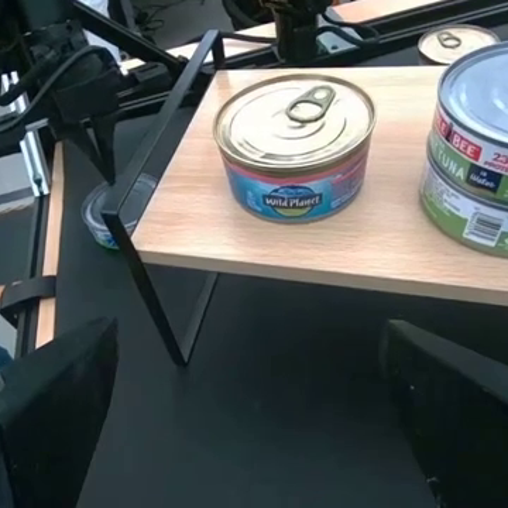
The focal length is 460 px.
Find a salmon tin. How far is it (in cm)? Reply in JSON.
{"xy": [301, 148], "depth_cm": 23.0}
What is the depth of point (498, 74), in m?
0.19
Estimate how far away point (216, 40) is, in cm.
35.0
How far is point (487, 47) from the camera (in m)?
0.20
